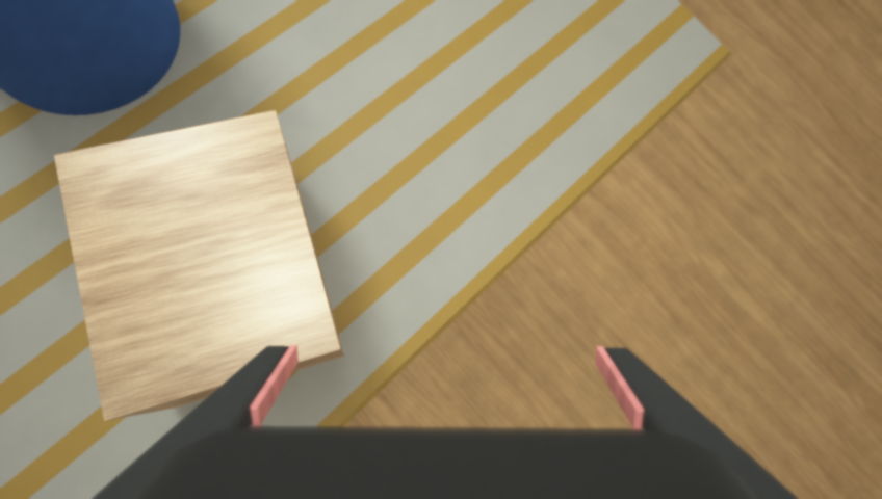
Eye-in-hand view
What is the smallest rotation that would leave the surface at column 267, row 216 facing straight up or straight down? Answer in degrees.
0
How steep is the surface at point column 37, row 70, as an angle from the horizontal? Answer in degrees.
88
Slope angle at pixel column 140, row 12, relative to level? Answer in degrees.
88
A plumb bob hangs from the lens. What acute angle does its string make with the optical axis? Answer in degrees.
16
